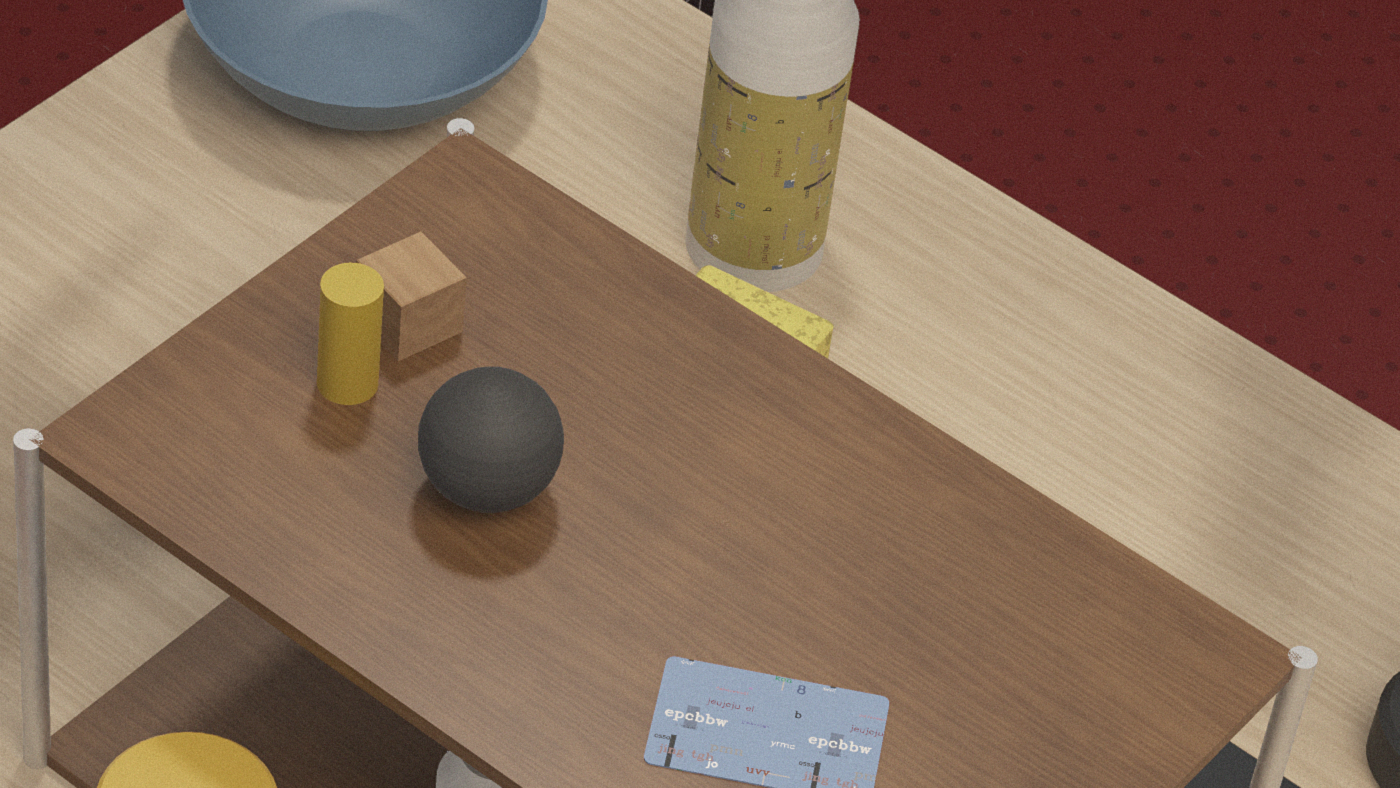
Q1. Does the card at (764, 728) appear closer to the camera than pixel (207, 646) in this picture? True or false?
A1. true

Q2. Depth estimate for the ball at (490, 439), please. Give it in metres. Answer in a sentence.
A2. The ball at (490, 439) has a depth from the camera of 1.61 m.

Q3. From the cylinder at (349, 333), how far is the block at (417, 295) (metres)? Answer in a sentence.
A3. The distance from the cylinder at (349, 333) to the block at (417, 295) is 0.04 m.

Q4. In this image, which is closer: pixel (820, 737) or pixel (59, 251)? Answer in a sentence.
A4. Comparing how far pixel (820, 737) and pixel (59, 251) are from the camera, the nearer is pixel (820, 737).

